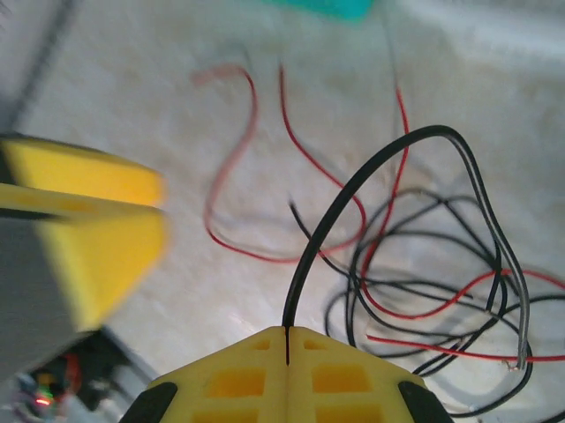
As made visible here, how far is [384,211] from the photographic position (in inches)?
11.42

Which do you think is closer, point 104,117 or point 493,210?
point 493,210

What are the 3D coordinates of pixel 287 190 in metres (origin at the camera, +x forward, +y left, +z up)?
(0.325, -0.004, 0.023)

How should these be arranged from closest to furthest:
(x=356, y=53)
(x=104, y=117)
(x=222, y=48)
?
1. (x=356, y=53)
2. (x=222, y=48)
3. (x=104, y=117)

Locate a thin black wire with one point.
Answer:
(290, 304)

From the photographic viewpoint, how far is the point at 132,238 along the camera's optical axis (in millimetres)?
107

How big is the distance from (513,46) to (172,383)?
326 mm

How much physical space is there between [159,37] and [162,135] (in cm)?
12.6

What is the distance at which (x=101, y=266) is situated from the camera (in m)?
0.098

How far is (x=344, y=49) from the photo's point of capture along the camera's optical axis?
32.2 centimetres

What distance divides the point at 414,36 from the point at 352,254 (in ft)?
0.645

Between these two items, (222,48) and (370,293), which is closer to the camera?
(370,293)

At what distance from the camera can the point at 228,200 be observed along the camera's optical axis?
0.347 metres

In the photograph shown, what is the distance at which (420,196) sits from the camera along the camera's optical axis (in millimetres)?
281

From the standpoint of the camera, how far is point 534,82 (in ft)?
0.857

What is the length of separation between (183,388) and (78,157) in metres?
0.130

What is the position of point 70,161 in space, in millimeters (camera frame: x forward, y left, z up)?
(152, 94, 24)

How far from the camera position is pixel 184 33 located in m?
0.398
